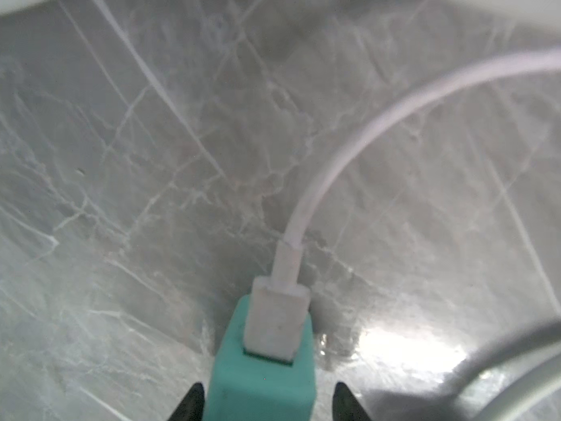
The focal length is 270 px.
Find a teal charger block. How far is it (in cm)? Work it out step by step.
Pixel: (260, 400)
Opposite edges: (209, 386), (311, 408)
Span in the image = √((311 - 209)² + (408 - 386)²) = 104 px
Real span ≈ 2.6 cm
Distance from the camera = focal length · real span / span in the image = 270 · 2.6 / 104 = 6.8 cm
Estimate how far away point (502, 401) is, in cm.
8.9
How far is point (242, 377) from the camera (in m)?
0.067
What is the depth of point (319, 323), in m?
0.100
